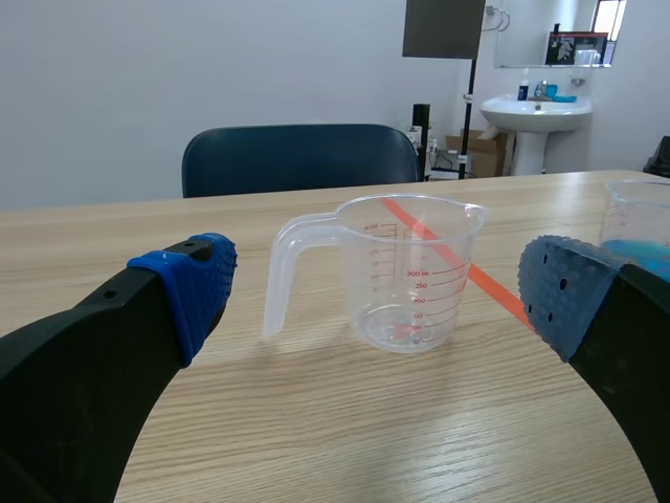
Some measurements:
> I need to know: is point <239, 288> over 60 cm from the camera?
no
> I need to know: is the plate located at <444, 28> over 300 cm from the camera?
no
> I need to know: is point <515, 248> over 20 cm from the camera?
yes
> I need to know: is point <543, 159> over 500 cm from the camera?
no
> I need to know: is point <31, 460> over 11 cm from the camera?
no
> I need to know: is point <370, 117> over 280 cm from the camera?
no
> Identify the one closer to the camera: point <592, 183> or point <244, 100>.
point <592, 183>
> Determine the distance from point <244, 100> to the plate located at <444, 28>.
63.8 cm
